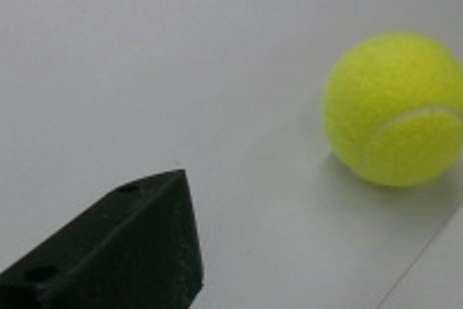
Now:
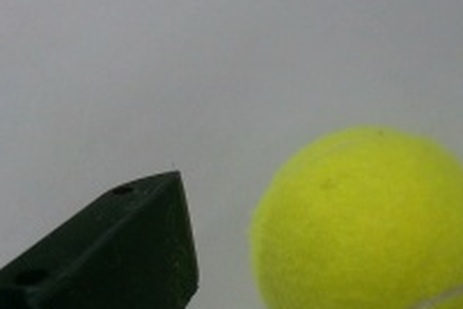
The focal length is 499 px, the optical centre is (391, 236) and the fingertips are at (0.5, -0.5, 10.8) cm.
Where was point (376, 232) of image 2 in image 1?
[403, 61]
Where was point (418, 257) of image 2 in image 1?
[426, 77]
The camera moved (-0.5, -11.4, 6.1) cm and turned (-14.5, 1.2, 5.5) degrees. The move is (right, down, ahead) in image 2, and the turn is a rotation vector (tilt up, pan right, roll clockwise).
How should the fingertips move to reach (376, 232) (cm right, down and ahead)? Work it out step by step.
Same point in image 1: (403, 61)
Lens distortion: small
Without the rotation = (403, 61) rotated by (14.5, -1.2, -5.5) degrees = (368, -98)
Disparity in y = -98 - 232 = -330 px
Pixels from centre = -98 - 236 = -334 px
Depth = (focal length * move down - pixels from centre * move ahead) / disparity = (499 * (-11.4) - (-334) * 6.1) / (-330) = (-5688.6 - (-2037.4)) / (-330) = -3651.2 / (-330) = 11.1 cm
Right of the camera = (x - centre x) * depth / focal length = (376 - 391) * 11.1 / 499 = -0.3 cm
Down from the camera = (y - centre y) * depth / focal length = (232 - 236) * 11.1 / 499 = -0.1 cm
Offset = (right, down, depth) - fingertips = (-0.3, -0.1, 11.1) - (0.5, -0.5, 10.8) = (-0.8, 0.4, 0.3) cm
Between the fingers? yes
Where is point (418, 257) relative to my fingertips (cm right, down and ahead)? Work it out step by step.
Same point in image 1: (426, 77)
Lens distortion: small
Without the rotation = (426, 77) rotated by (14.5, -1.2, -5.5) degrees = (395, -80)
Disparity in y = -80 - 257 = -337 px
Pixels from centre = -80 - 236 = -316 px
Depth = (focal length * move down - pixels from centre * move ahead) / disparity = (499 * (-11.4) - (-316) * 6.1) / (-337) = (-5688.6 - (-1927.6)) / (-337) = -3761 / (-337) = 11.2 cm
Right of the camera = (x - centre x) * depth / focal length = (418 - 391) * 11.2 / 499 = 0.6 cm
Down from the camera = (y - centre y) * depth / focal length = (257 - 236) * 11.2 / 499 = 0.5 cm
Offset = (right, down, depth) - fingertips = (0.6, 0.5, 11.2) - (0.5, -0.5, 10.8) = (0.1, 1.0, 0.4) cm
Between the fingers? maybe
